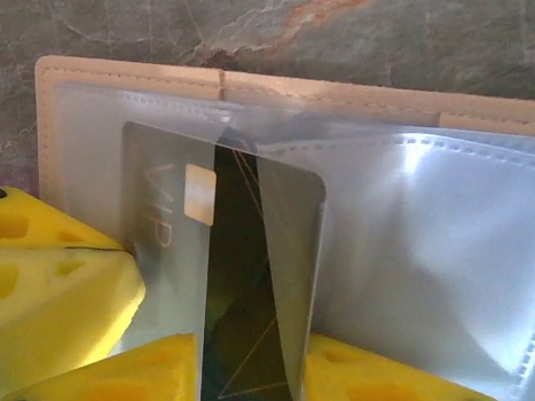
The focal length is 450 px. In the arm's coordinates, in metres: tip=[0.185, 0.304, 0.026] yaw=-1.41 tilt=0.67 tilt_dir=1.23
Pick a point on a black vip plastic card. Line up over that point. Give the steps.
Black vip plastic card: at (257, 206)
Where the gripper would land: (247, 354)
Gap right in the image ≈ 0.004 m
Gap up in the image ≈ 0.033 m
Image right, in the arm's axes = (cos(yaw), sin(yaw)) = (cos(-1.41), sin(-1.41)) = (0.160, -0.987)
Image up, in the arm's axes = (-sin(yaw), cos(yaw)) = (0.987, 0.160)
Move = gap right × image right + gap up × image up = 0.004 × (0.160, -0.987) + 0.033 × (0.987, 0.160) = (0.033, 0.001) m
New position = tip + move = (0.185, 0.304) + (0.033, 0.001) = (0.218, 0.305) m
Distance to move = √(0.033² + 0.001²) = 0.033 m
Lined up already (within 0.02 m)? 0.033 ≥ 0.02, so no
